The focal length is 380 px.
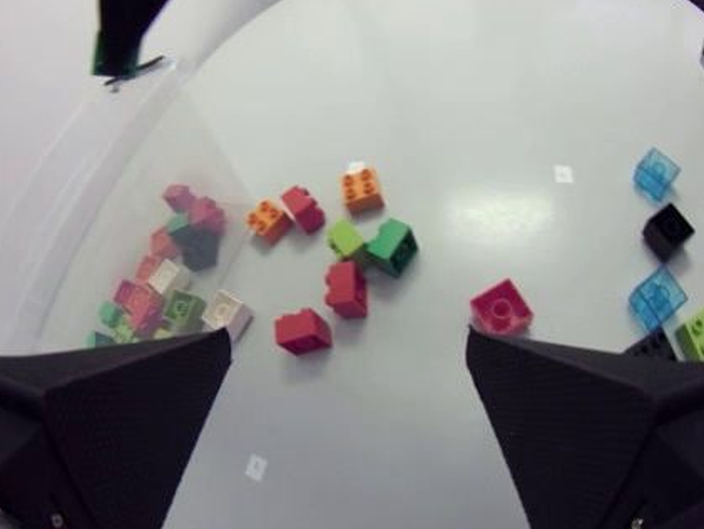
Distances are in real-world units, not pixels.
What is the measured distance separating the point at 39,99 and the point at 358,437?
2.106 ft

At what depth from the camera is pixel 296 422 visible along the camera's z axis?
0.858ft

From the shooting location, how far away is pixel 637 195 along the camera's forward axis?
0.24m

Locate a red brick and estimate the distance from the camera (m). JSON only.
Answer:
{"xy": [500, 308], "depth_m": 0.234}

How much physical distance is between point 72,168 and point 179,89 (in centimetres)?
18.6

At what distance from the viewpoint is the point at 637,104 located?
28.1 centimetres

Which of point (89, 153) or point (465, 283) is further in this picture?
point (89, 153)

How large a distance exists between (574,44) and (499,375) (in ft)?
1.50

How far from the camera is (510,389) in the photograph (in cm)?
8.2

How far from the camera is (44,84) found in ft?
1.32

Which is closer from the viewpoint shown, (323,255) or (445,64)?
(323,255)

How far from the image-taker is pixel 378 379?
0.26 m

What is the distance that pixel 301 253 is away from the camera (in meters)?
0.33

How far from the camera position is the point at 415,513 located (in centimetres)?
20.4

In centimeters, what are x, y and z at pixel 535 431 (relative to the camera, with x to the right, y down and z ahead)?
(4.0, 3.7, 7.1)

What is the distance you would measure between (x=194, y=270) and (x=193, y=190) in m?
0.07

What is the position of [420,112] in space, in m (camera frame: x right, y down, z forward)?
(0.072, -0.158, 0.370)

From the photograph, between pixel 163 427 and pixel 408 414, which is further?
pixel 408 414
